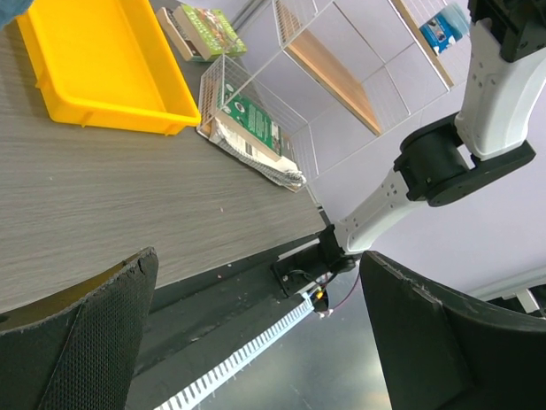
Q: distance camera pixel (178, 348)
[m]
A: I'd estimate 0.450 metres.
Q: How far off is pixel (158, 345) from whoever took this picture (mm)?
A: It's roughly 432 millimetres from the lens.
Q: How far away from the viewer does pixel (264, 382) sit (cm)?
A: I'd say 52.5 centimetres.
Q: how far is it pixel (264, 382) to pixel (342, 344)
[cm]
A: About 24.8 centimetres, straight-line.
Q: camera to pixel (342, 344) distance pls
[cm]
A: That's 71.6 centimetres.
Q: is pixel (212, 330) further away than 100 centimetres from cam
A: no
